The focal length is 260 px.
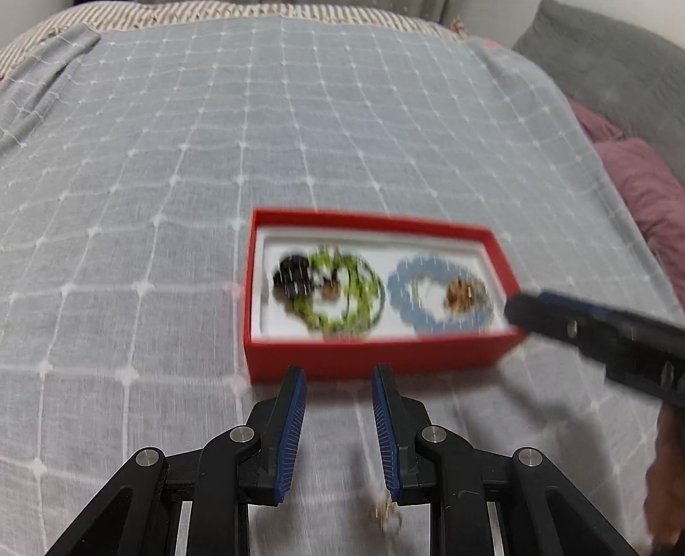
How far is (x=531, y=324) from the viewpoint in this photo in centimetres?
13.0

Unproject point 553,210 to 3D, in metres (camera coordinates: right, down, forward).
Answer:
(0.328, -0.120, 0.401)

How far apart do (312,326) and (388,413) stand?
8.8 centimetres

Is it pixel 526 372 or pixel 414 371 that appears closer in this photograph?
pixel 414 371

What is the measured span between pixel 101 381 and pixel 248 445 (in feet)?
0.493

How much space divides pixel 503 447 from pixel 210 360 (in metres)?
0.204

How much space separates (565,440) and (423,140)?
454mm

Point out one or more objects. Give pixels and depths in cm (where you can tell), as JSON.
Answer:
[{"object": "green bead bracelet", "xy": [343, 295]}, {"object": "red jewelry box", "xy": [364, 357], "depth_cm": 16.2}, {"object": "grey pillow", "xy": [608, 56]}, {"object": "pale blue bead bracelet", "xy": [433, 300]}]

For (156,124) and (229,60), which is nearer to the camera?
(156,124)

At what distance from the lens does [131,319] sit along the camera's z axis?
0.181 meters

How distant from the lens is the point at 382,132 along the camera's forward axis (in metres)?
0.440

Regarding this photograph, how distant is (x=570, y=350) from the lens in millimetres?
238

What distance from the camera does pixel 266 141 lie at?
34.8 centimetres

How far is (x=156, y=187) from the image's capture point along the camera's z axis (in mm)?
268

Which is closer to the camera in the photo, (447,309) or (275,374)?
(275,374)

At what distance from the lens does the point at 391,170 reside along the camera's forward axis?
36.2 centimetres

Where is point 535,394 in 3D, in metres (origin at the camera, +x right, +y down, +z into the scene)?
(0.153, 0.086, 0.206)

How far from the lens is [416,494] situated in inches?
2.53
